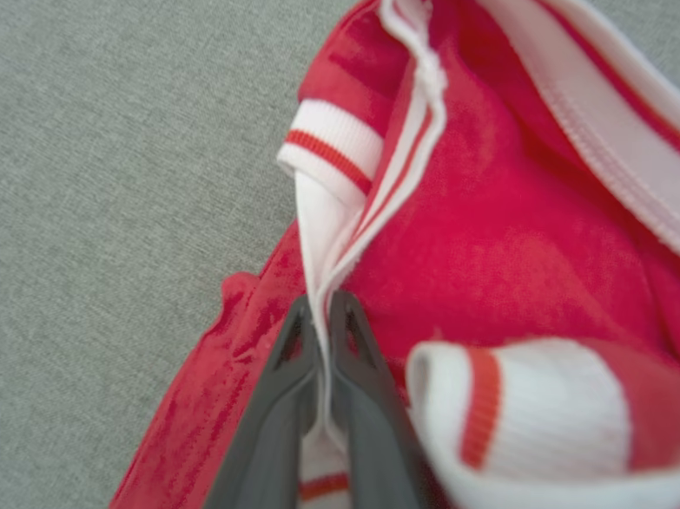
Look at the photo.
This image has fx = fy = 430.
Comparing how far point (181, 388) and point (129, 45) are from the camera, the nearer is point (181, 388).
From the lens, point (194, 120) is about 5.9 inches away.
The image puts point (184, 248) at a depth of 5.5 inches.
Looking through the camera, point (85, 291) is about 5.5 inches away.
